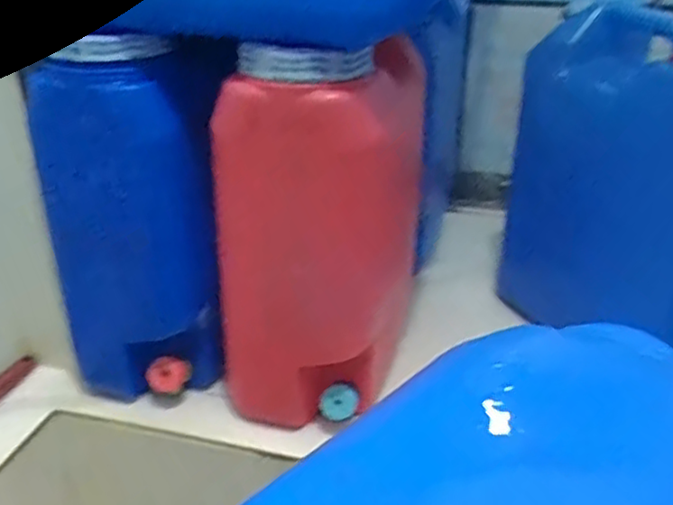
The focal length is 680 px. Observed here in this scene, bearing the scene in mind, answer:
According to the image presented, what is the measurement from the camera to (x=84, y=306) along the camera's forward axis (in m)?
0.731

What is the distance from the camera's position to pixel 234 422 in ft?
2.543

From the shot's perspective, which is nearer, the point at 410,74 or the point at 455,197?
the point at 410,74

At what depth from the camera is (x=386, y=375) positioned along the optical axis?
0.768m

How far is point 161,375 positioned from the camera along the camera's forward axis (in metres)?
0.767

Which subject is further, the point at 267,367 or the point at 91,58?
the point at 267,367

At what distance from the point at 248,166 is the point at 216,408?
0.323 m

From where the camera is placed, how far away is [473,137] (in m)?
1.239

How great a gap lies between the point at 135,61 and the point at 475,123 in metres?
0.761

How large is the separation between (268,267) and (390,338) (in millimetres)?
187

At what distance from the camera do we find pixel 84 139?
629mm

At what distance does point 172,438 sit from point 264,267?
24.4cm

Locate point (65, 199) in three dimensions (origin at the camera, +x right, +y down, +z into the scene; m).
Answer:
(-0.265, -0.052, 0.661)

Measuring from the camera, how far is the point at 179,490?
0.825m

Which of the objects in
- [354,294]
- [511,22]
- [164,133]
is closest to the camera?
[164,133]

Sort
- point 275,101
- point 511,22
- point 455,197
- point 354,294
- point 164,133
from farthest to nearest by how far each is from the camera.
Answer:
point 455,197 → point 511,22 → point 354,294 → point 164,133 → point 275,101

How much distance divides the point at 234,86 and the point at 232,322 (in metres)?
0.254

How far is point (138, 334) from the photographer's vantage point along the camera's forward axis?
739 mm

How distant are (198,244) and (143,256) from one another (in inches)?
2.23

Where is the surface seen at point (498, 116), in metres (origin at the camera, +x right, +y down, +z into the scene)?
(0.284, -0.238, 1.188)

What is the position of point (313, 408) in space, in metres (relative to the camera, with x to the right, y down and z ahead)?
(-0.025, 0.170, 0.741)

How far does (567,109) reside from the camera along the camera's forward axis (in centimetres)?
79.7

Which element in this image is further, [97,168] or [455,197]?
[455,197]
